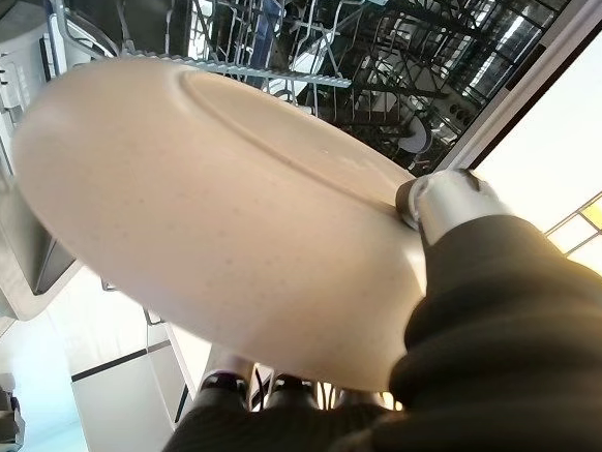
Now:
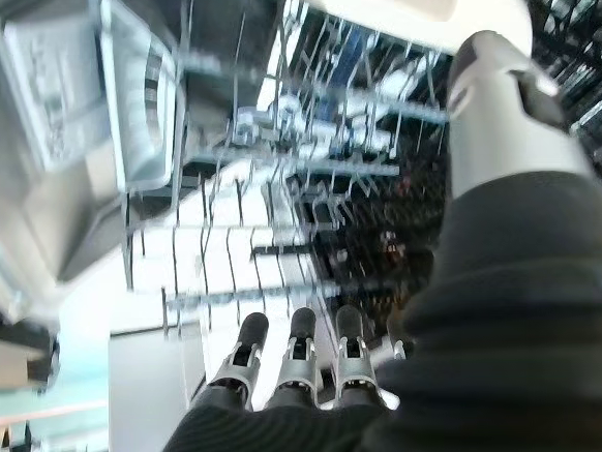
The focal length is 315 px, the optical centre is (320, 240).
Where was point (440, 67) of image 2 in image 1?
[337, 44]
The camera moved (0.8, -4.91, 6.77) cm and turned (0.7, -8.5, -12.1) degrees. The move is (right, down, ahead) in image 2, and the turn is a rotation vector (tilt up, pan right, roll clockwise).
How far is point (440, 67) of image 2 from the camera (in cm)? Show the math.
Match in image 1: (337, 44)
Lens distortion: small
Without the rotation = (337, 44) rotated by (-0.7, 8.5, 12.1) degrees = (426, 57)
Disparity in x = 426 - 440 = -14 px
Pixels from centre = 426 - 320 = 106 px
Depth = (focal length * move right - pixels from centre * move ahead) / disparity = (315 * 0.8 - 106 * 6.77) / (-14) = (252 - 717.62) / (-14) = -465.62 / (-14) = 33.3 cm
